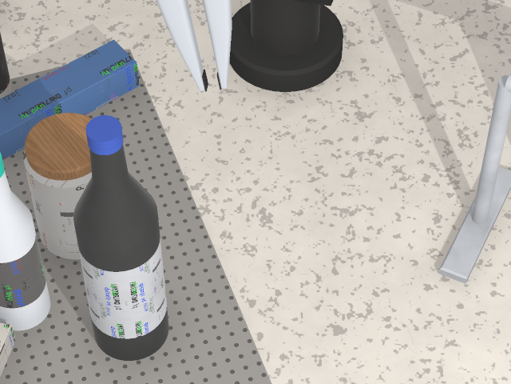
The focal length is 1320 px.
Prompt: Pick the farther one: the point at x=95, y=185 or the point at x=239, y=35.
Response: The point at x=239, y=35 is further away.

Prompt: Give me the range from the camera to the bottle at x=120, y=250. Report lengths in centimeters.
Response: Around 117 centimeters.

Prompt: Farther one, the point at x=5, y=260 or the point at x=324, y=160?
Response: Probably the point at x=324, y=160.

